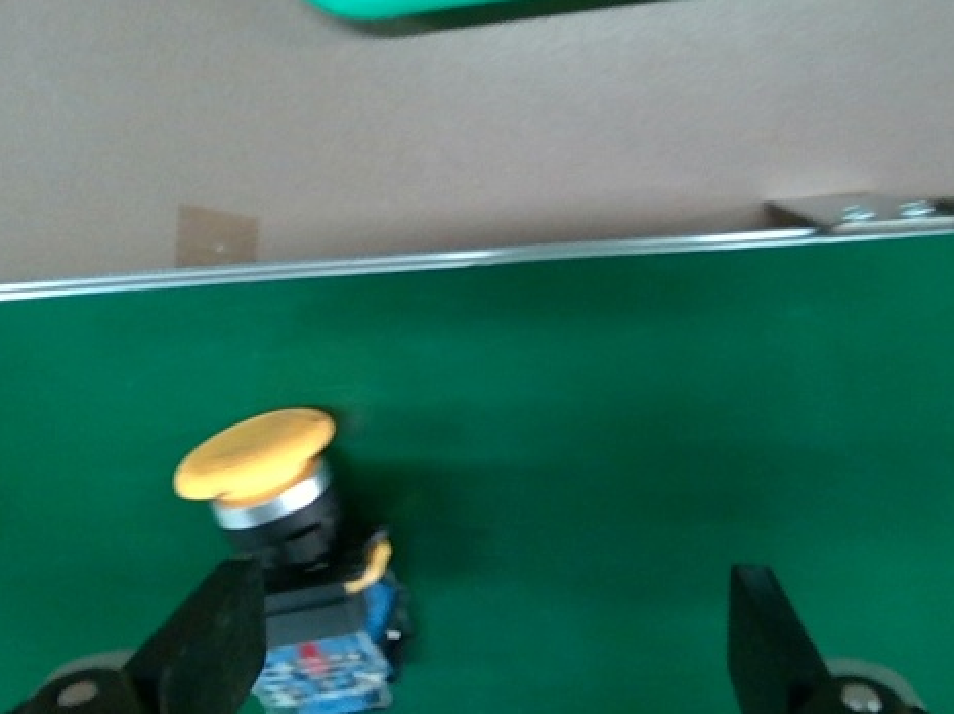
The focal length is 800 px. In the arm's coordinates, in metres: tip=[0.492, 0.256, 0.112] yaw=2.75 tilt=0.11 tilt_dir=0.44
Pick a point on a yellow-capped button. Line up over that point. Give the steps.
Yellow-capped button: pixel (285, 539)
Going straight down, the gripper lands at: (527, 479)
Offset right in the picture ≈ -0.056 m
Offset up in the picture ≈ -0.004 m
Picture right, in the arm's axes = (cos(yaw), sin(yaw)) = (cos(2.75), sin(2.75)) = (-0.924, 0.382)
Picture up, in the arm's axes = (-sin(yaw), cos(yaw)) = (-0.382, -0.924)
Move = offset right * picture right + offset up * picture up = -0.056 * (-0.924, 0.382) + (-0.004) * (-0.382, -0.924) = (0.053, -0.018) m
Target = tip + move = (0.492, 0.256) + (0.053, -0.018) = (0.545, 0.238) m
Length of the move = sqrt(0.053^2 + (-0.018)^2) = 0.056 m
Lined up to begin with (within 0.02 m)? 0.056 >= 0.02, so no
